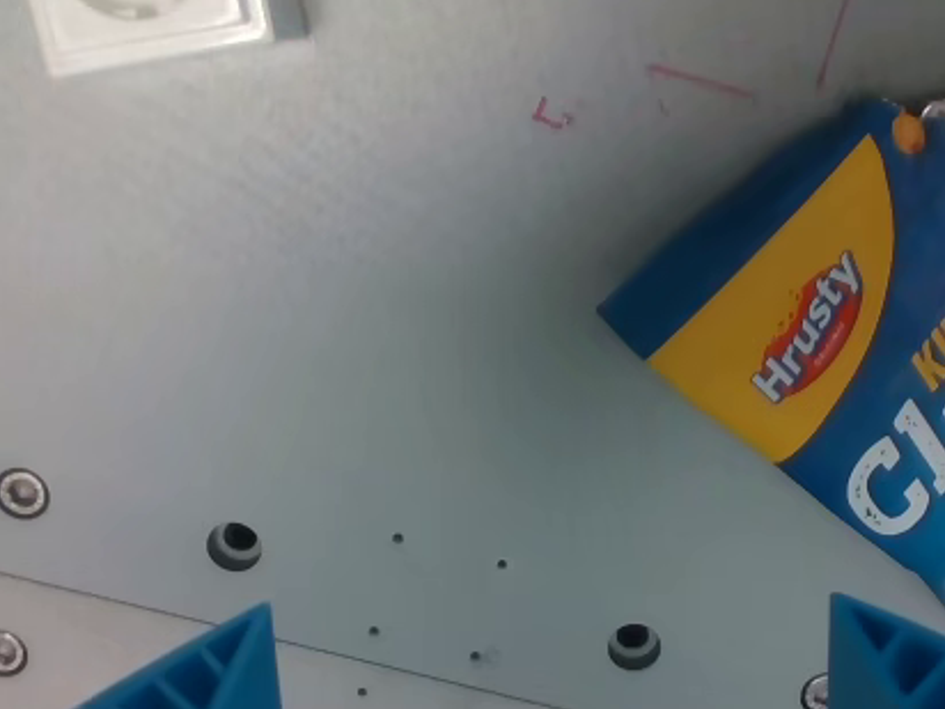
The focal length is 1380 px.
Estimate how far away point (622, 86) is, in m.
0.409
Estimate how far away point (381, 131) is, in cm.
41.4
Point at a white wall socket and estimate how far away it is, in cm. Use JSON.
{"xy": [102, 17], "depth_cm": 35.8}
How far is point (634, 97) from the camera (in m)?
0.410
